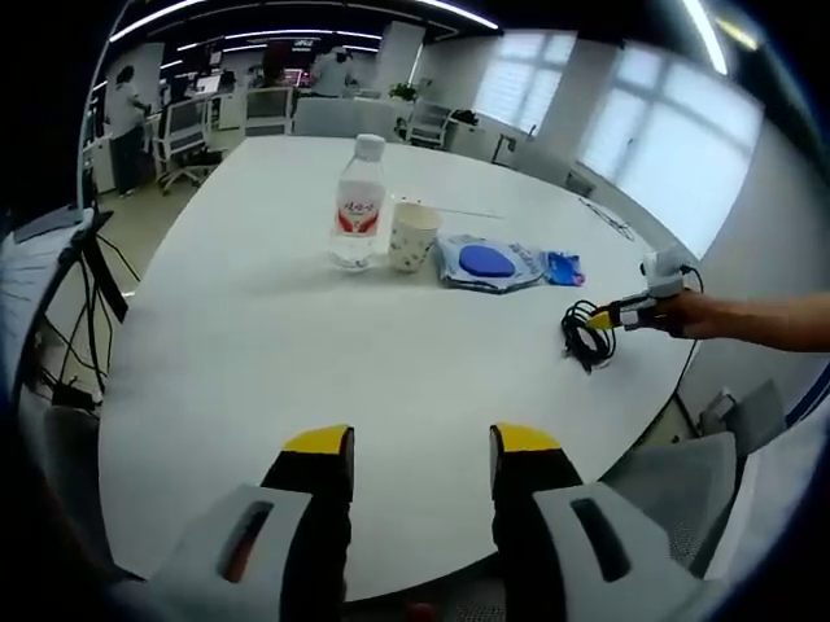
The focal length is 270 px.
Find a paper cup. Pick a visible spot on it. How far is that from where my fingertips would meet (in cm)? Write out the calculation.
Where the fingertips would meet: at (417, 414), depth ~ 12.4 cm
Paper cup: at (416, 223), depth ~ 33.1 cm
Ahead = object depth - fingertip depth = 33.1 - 12.4 = 20.7 cm
Right of the fingertips ~ -0.5 cm
Down from the fingertips ~ -15.7 cm
Total distance = sqrt(ahead**2 + right**2 + down**2) = sqrt(20.7**2 + (-0.5)**2 + (-15.7)**2) = 26.0 cm
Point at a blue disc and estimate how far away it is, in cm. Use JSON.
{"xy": [480, 259], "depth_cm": 44.3}
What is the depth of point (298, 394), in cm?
22.3
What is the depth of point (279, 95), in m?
1.54
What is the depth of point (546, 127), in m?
2.50
